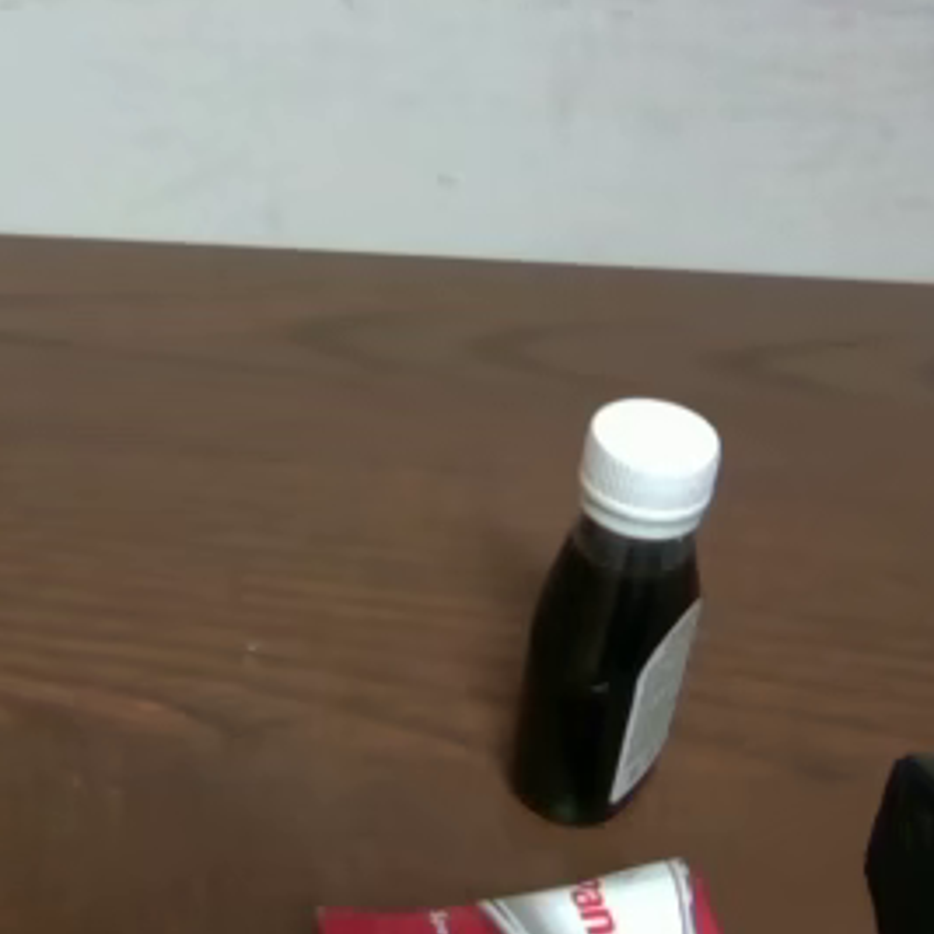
Do you know how wide the bottle is, in centimetres?
3.8
Quick one: is the white cap under 4 centimeters wide? (Y/N)
Y
Measure the straight-line distance from the white cap at <652, 446> to the bottle at <620, 603>. I need it in centimetres.
3.9
Estimate depth: the bottle. I need it in centimetres.
26.8
